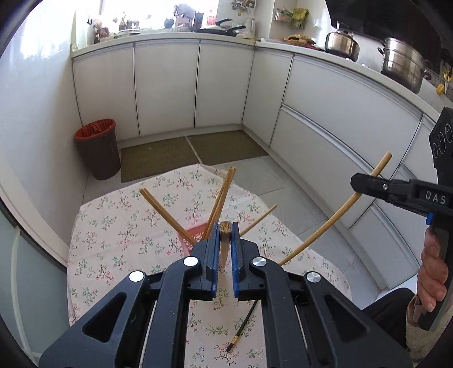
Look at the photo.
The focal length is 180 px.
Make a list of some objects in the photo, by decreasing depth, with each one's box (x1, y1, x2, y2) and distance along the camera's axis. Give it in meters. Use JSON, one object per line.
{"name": "brown floor mat", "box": [189, 130, 268, 165], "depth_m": 1.211}
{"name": "brown floor mat", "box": [121, 137, 199, 183], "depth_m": 1.024}
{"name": "brown trash can", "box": [74, 119, 121, 180], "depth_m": 0.699}

